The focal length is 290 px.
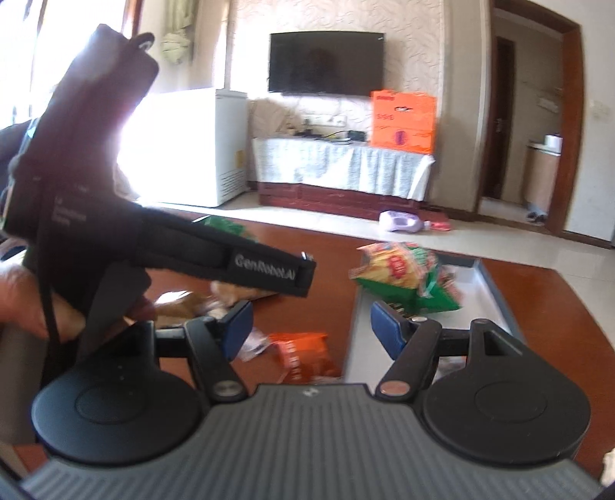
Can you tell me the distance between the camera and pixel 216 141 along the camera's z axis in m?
1.855

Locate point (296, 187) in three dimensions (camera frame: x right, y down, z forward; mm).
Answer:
(-121, -367, 2058)

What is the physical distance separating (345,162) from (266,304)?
5.460 ft

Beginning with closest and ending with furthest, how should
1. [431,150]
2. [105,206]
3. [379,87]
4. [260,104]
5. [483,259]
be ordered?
[105,206] → [483,259] → [431,150] → [379,87] → [260,104]

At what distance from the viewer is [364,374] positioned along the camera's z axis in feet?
0.778

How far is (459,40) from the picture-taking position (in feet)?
5.299

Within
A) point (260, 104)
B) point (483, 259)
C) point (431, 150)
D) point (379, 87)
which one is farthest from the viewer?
point (260, 104)

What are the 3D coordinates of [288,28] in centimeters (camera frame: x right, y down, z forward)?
(-21.7, -178.9, 195.0)

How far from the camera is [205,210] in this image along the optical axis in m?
2.027

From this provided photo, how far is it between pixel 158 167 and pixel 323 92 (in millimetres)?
1452

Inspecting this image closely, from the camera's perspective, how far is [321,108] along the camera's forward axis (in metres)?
2.176

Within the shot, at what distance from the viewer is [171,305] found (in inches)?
10.76

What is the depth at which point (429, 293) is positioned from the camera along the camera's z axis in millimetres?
287

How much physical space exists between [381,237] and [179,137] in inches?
63.40

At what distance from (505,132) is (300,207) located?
283.2 centimetres

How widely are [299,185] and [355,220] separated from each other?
0.473m

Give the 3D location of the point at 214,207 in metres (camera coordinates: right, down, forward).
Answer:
(-0.739, -0.230, 2.040)

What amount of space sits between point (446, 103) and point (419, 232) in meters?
1.054

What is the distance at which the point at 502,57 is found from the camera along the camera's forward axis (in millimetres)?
2416

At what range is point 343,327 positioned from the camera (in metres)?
0.302

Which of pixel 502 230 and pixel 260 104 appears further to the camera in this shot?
pixel 260 104

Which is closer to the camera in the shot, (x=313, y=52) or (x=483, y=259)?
(x=483, y=259)

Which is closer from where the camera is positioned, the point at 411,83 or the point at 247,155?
the point at 411,83
